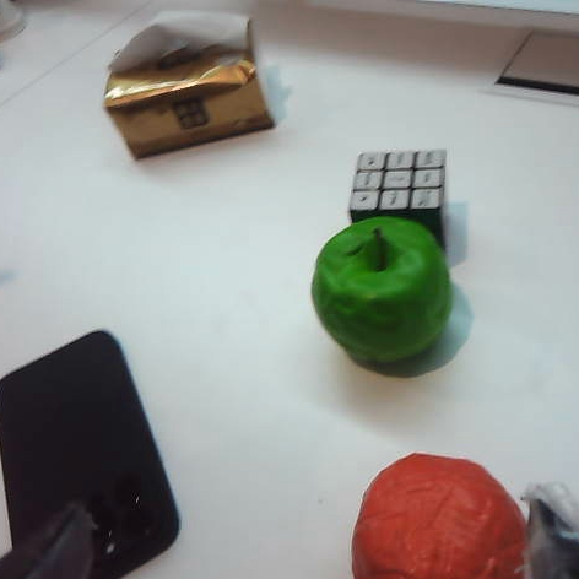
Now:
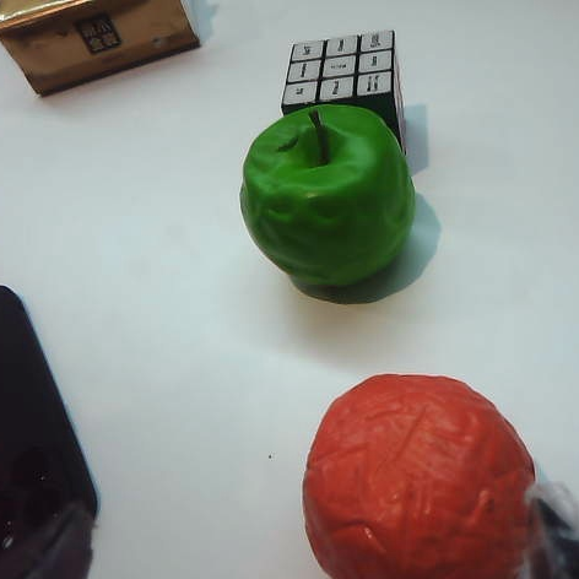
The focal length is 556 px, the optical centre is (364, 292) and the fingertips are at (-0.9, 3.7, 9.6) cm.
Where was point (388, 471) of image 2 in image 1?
[420, 535]
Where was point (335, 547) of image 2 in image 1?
out of view
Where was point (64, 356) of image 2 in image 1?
[154, 396]
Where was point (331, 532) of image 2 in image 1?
[374, 575]
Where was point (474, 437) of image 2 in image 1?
[488, 516]
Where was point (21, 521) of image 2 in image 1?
[120, 534]
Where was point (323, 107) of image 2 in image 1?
[383, 220]
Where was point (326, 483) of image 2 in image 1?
[373, 538]
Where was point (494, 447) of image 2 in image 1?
[502, 525]
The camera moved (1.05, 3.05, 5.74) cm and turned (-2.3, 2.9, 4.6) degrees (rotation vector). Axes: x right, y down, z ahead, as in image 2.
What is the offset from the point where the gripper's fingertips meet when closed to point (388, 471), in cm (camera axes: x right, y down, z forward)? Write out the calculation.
Match in image 1: (420, 535)
Lens distortion: small
Corrected for the turn = (420, 535) rotated by (2.3, -2.9, -4.6) degrees = (409, 504)
Disparity in y = 504 - 471 = 33 px
Pixels from centre = 504 - 292 = 212 px
Depth = (focal length × move down - pixels from centre × move ahead) / disparity = (556 × 3.05 - 212 × 5.74) / 33 = (1695.8 - 1216.88) / 33 = 478.92 / 33 = 14.5 cm
Right of the camera = (x - centre x) × depth / focal length = (388 - 364) × 14.5 / 556 = 0.6 cm
Down from the camera = (y - centre y) × depth / focal length = (471 - 292) × 14.5 / 556 = 4.7 cm
From the fingertips = (right, down, depth) - fingertips = (0.6, 4.7, 14.5) - (-0.9, 3.7, 9.6) = (1.5, 1.0, 4.9) cm
If I closed now, would that point be between the fingertips? no
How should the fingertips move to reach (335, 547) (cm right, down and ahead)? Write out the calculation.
Match in image 1: out of view, so can't triangulate
Depth ≈ 15.1 cm
Right of the camera = (x - centre x) × depth / focal length = (335 - 364) × 15.1 / 556 = -0.8 cm
Down from the camera = (y - centre y) × depth / focal length = (547 - 292) × 15.1 / 556 = 6.9 cm
From the fingertips = (right, down, depth) - fingertips = (-0.8, 6.9, 15.1) - (-0.9, 3.7, 9.6) = (0.1, 3.2, 5.5) cm
If I closed now, would that point be between the fingertips? no
